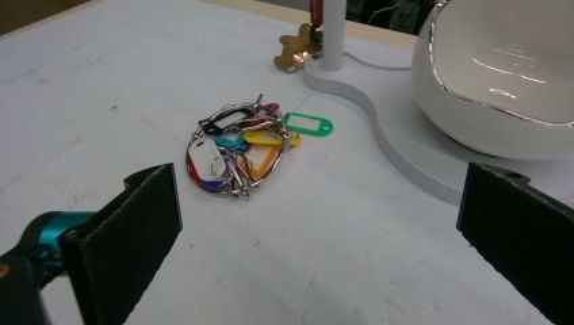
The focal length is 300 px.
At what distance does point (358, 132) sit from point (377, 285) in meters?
0.13

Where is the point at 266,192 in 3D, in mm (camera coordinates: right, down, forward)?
(-15, 23, 219)

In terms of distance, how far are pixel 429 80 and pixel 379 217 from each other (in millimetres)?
95

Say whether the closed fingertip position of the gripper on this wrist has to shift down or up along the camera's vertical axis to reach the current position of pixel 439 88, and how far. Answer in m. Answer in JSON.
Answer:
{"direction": "up", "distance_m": 0.052}

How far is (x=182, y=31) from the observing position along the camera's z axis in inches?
16.13

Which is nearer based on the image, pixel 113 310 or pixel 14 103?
pixel 113 310

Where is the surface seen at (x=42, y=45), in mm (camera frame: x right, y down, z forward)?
(-345, -165, 414)

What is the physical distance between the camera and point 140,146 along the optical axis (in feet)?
0.85

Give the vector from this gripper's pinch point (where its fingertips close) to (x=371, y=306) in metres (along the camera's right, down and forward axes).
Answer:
(0.039, 0.074, 0.051)

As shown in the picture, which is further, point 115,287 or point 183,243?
point 183,243

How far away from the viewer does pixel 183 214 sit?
21.1 cm

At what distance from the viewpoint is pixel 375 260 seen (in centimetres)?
18.1

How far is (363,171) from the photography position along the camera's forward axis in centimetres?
22.6

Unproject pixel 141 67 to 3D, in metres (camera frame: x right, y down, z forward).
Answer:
(-0.175, -0.114, 0.352)

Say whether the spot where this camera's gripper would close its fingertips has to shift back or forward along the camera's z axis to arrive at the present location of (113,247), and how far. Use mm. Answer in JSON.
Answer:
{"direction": "back", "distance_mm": 51}

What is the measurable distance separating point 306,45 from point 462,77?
6.15 inches

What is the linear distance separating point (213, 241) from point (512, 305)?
0.583ft

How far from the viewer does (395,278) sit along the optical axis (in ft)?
0.57

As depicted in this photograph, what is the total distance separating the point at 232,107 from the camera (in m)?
0.26

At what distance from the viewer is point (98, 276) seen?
57 mm

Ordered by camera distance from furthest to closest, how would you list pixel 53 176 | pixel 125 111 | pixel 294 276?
1. pixel 125 111
2. pixel 53 176
3. pixel 294 276

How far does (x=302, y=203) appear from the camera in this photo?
21.1 cm

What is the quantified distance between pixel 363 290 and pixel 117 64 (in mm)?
373

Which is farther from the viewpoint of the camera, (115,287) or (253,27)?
(253,27)

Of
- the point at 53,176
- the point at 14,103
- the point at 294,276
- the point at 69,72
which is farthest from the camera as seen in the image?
the point at 69,72

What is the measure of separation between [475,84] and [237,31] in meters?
0.29

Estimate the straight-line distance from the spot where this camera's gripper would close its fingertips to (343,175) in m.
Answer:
0.12
